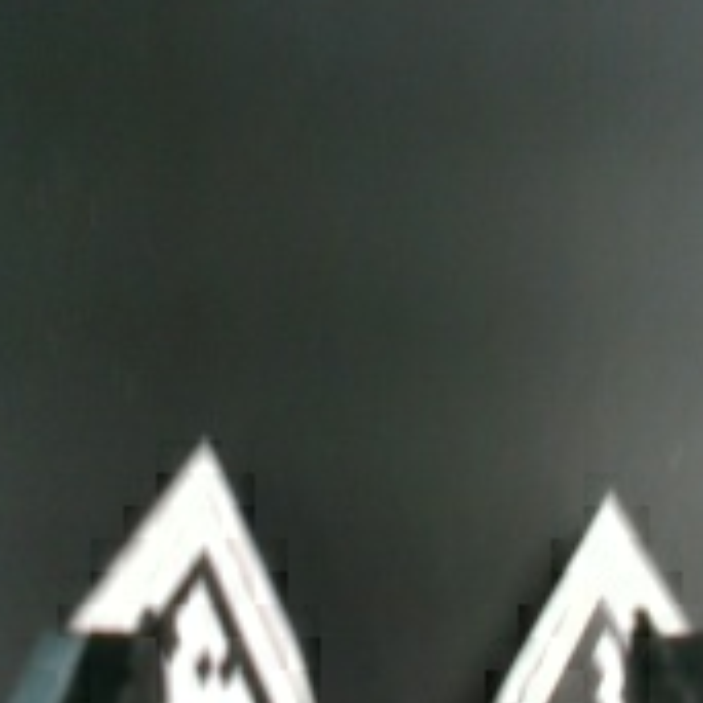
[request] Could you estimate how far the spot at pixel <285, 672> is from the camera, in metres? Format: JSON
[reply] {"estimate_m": 0.099}
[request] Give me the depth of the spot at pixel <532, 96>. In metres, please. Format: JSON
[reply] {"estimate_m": 0.145}
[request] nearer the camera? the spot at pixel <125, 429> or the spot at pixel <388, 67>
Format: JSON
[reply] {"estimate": "spot at pixel <125, 429>"}
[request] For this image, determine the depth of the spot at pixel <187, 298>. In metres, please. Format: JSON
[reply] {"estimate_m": 0.130}
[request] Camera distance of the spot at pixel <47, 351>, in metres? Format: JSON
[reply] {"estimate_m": 0.127}
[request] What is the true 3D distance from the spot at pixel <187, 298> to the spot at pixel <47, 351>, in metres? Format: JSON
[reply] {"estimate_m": 0.027}
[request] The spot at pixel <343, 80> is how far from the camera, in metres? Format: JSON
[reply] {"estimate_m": 0.145}
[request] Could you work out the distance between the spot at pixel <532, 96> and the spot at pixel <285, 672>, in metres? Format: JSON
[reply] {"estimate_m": 0.090}
